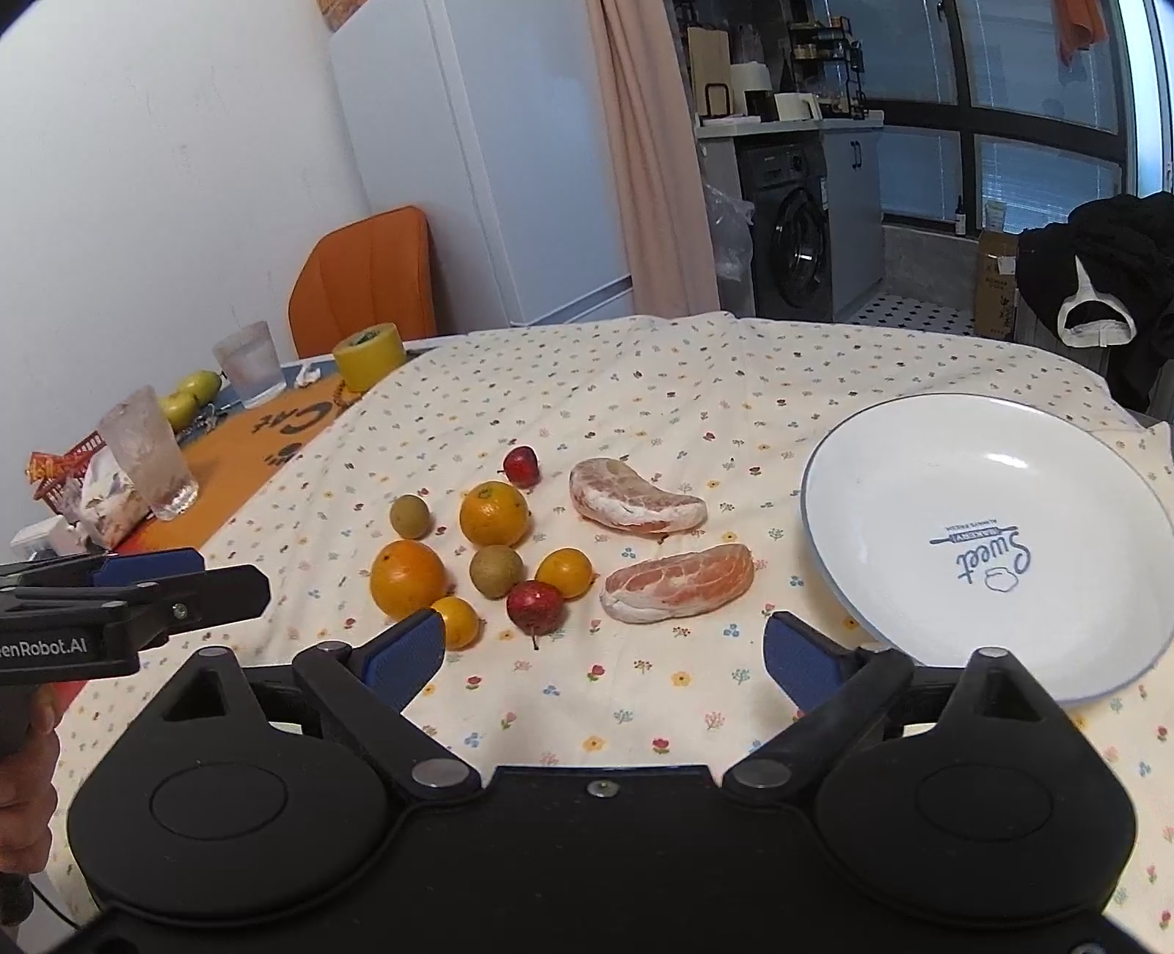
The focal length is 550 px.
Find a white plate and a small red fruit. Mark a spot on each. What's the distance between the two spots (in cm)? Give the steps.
White plate: at (963, 521), depth ~ 24.1 cm
Small red fruit: at (532, 604), depth ~ 24.1 cm
Gap in the image plane ~ 22.2 cm
Depth gap = 24.1 - 24.1 = 0.0 cm
Total distance = sqrt(gap in the image plane**2 + depth gap**2) = sqrt(22.2**2 + 0.0**2) = 22.2 cm
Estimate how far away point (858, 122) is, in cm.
174.3
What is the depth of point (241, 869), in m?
0.034
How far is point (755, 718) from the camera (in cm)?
19.4
